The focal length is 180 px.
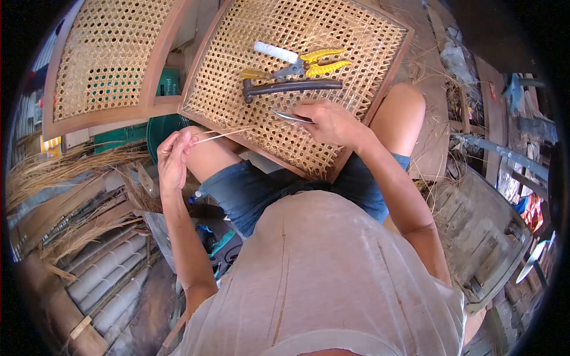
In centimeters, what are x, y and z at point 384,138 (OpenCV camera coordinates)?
(21.0, -10.6, 33.4)

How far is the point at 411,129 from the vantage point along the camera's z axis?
0.296m

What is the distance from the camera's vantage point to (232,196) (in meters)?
0.456

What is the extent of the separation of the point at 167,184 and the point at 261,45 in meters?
0.345

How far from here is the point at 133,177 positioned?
1.495 m

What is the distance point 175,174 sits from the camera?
27.7 centimetres

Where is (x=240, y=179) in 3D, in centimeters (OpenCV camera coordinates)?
(-11.3, -2.6, 46.0)

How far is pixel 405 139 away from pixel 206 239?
33.08 inches

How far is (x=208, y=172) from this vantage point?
46.2 cm

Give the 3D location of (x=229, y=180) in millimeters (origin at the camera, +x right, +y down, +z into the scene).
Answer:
(-139, -22, 445)

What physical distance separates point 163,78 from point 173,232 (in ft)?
3.256

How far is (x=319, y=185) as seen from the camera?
40.8cm

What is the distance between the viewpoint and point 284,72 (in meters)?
0.345

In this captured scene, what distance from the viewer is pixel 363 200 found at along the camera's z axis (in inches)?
15.99

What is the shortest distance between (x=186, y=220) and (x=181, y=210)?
0.023m

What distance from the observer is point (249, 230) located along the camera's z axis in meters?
0.484
